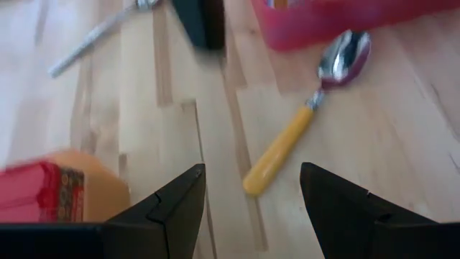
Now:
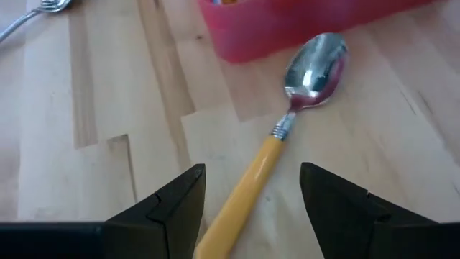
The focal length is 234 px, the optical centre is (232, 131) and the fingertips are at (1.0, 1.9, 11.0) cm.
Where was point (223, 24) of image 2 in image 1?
[274, 21]
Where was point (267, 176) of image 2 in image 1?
[300, 135]
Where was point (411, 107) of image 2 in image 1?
[421, 94]
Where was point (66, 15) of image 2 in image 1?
[151, 12]
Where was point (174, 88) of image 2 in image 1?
[231, 68]
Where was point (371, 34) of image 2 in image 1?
[397, 33]
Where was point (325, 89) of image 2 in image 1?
[349, 75]
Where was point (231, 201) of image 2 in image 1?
[271, 150]
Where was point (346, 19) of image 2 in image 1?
[374, 19]
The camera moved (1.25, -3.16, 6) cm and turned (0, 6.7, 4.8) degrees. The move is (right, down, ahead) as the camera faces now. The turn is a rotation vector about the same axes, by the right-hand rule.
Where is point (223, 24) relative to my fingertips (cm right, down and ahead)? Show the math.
Same point in image 1: (274, 21)
Lens distortion: small, but the point shifts too little to triangulate reliably
Estimated depth: about 17.1 cm
Right of the camera = (x - centre x) * depth / focal length = (223 - 232) * 17.1 / 234 = -0.7 cm
Down from the camera = (y - centre y) * depth / focal length = (24 - 131) * 17.1 / 234 = -7.8 cm
From the fingertips = (right, down, depth) - fingertips = (-0.7, -7.8, 17.1) - (1.0, 1.9, 11.0) = (-1.7, -9.7, 6.1) cm
Would the fingertips close on that exact spot? no
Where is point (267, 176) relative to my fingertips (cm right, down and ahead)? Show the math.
Same point in image 1: (300, 135)
Lens distortion: small
Without the rotation = (300, 135) rotated by (0, -6.7, -4.8) degrees = (271, 130)
Shift in y = 130 - 176 = -46 px
Pixels from centre = 130 - 131 = -1 px
Depth = (focal length * move down - pixels from centre * move ahead) / shift = (234 * (-3.16) - (-1) * 6) / (-46) = (-739.44 - (-6)) / (-46) = -733.44 / (-46) = 15.9 cm
Right of the camera = (x - centre x) * depth / focal length = (267 - 232) * 15.9 / 234 = 2.4 cm
Down from the camera = (y - centre y) * depth / focal length = (176 - 131) * 15.9 / 234 = 3.1 cm
From the fingertips = (right, down, depth) - fingertips = (2.4, 3.1, 15.9) - (1.0, 1.9, 11.0) = (1.4, 1.2, 4.9) cm
Would the fingertips close on that exact spot? no
